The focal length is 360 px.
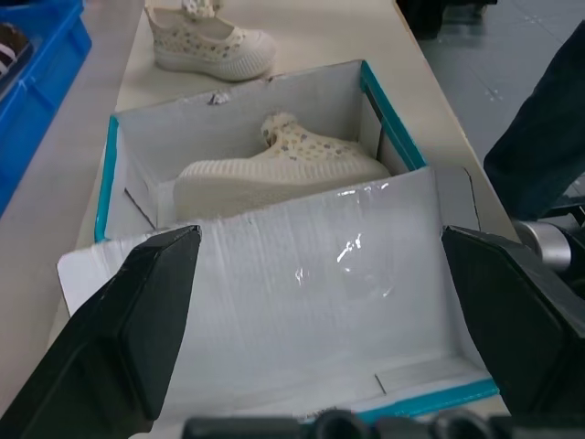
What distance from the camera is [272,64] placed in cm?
45.4

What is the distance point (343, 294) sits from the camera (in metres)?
0.218

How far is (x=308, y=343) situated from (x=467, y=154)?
9.69 inches

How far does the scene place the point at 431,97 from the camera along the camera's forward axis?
397mm

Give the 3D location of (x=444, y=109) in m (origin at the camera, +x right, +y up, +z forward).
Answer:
(0.164, 0.120, 0.384)

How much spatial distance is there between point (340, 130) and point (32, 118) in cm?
34.4

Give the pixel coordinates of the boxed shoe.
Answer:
(273,168)

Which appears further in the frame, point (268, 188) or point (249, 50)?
point (249, 50)

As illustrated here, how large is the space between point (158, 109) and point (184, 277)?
24.5 cm

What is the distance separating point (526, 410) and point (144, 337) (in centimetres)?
7.3

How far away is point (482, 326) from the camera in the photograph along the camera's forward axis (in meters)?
0.081

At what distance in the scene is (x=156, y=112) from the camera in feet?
0.963

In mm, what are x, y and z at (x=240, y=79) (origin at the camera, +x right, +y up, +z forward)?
(-62, 173, 438)

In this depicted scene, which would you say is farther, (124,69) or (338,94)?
(124,69)

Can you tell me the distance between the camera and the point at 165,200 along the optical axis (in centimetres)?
34.0

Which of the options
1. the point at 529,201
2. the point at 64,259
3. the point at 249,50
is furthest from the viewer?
the point at 529,201

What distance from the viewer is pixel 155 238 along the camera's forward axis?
0.085m

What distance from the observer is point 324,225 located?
219 mm
